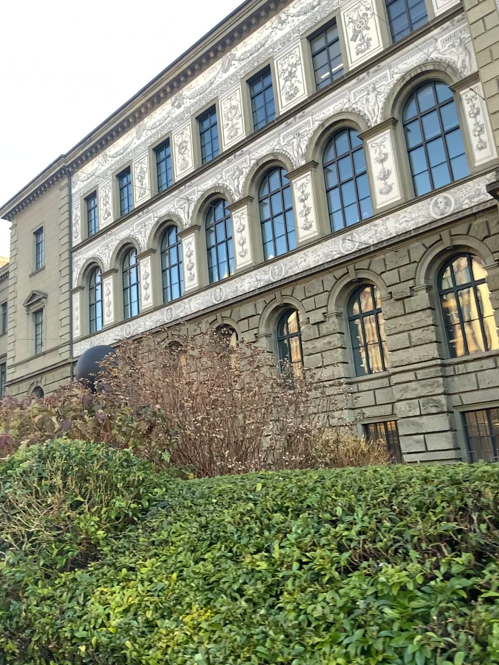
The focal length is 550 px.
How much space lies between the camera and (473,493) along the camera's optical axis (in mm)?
3037

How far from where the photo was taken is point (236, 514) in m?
3.74

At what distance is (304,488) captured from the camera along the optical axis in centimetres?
387

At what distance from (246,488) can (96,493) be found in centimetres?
130

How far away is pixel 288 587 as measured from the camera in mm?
2723

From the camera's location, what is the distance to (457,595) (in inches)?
89.6

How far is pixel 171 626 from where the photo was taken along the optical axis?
9.44 ft

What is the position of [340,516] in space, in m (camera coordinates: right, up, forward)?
(0.54, -1.12, 3.23)

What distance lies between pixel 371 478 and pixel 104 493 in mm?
2232

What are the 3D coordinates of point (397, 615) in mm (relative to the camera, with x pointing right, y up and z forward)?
(615, -1196, 2277)

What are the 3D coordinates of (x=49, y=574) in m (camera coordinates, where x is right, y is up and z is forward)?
(-1.39, -1.73, 3.86)

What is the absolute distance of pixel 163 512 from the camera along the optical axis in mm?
4242

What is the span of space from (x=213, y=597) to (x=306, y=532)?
2.06 ft

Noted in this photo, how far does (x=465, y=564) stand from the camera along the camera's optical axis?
2438 millimetres

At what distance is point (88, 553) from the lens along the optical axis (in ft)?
13.1
